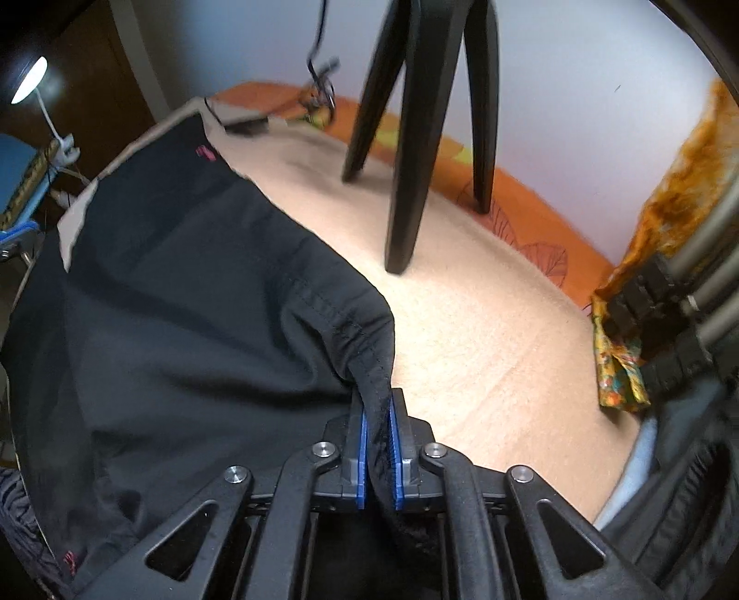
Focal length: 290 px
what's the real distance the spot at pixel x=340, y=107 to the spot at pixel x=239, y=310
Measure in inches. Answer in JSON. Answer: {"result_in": 10.3}
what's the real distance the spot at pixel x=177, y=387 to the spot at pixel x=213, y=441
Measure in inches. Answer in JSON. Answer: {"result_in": 1.2}
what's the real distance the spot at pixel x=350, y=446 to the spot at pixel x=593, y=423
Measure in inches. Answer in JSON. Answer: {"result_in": 6.0}
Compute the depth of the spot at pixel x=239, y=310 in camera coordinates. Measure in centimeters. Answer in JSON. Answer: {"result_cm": 13.4}
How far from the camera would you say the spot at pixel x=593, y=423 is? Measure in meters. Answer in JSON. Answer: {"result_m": 0.129}
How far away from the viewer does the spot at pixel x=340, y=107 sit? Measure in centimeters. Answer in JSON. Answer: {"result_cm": 25.6}
